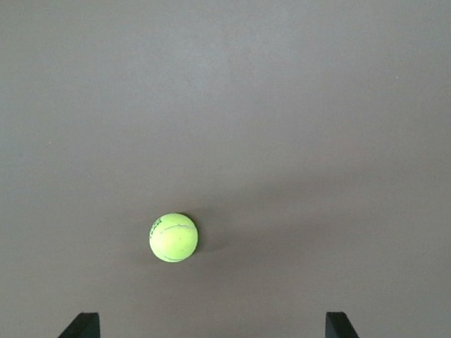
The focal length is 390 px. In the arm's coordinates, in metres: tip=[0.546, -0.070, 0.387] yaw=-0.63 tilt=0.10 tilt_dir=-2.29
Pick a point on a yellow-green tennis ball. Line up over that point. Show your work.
Yellow-green tennis ball: at (174, 232)
Spot straight below the gripper: (233, 166)
Error right in the picture ≈ -0.078 m
Error up in the picture ≈ -0.077 m
Picture right, in the arm's axes = (cos(yaw), sin(yaw)) = (cos(-0.63), sin(-0.63)) = (0.808, -0.589)
Picture up, in the arm's axes = (-sin(yaw), cos(yaw)) = (0.589, 0.808)
Move = error right × picture right + error up × picture up = -0.078 × (0.808, -0.589) + (-0.077) × (0.589, 0.808) = (-0.108, -0.016) m
Goal = tip + move = (0.546, -0.070) + (-0.108, -0.016) = (0.438, -0.086) m
Distance to move = √((-0.108)² + (-0.016)²) = 0.109 m
Lined up before moving (within 0.02 m)? 0.109 ≥ 0.02, so no
